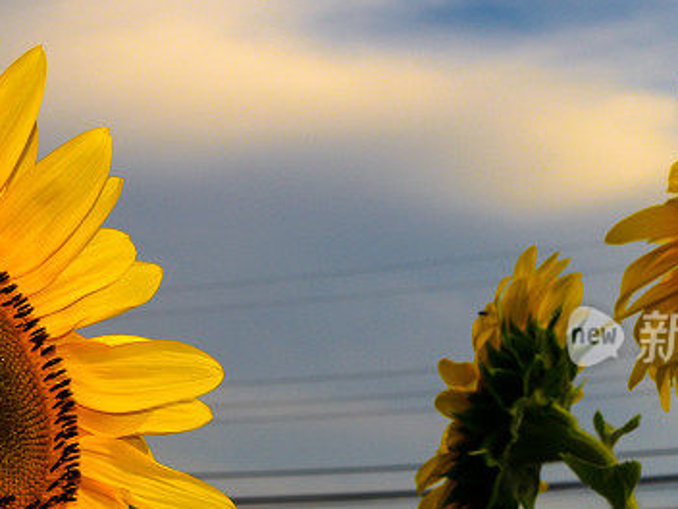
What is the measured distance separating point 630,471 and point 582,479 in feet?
0.32

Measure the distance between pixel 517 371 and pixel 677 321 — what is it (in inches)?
22.1

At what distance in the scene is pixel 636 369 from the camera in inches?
98.5

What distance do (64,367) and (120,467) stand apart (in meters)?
0.09

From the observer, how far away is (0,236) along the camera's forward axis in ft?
3.37

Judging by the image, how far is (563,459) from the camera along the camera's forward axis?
6.68 feet

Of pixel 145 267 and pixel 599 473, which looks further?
pixel 599 473

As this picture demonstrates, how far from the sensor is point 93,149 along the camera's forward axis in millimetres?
1063

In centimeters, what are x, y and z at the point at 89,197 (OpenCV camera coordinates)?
(-20, -5, 105)

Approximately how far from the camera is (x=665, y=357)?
2512 mm

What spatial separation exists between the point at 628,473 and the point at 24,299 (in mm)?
1128

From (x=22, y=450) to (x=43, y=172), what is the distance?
0.22m

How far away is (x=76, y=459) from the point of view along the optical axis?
99cm

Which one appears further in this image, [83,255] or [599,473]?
[599,473]

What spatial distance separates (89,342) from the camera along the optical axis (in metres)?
1.04

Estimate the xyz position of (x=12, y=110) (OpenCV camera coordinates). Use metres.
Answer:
(-0.25, -0.11, 1.01)

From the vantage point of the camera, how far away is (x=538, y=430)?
203cm

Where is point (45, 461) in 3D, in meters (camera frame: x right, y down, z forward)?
(-0.22, 0.15, 0.97)

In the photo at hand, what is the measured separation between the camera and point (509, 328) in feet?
6.95

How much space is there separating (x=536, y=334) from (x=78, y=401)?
3.89 ft
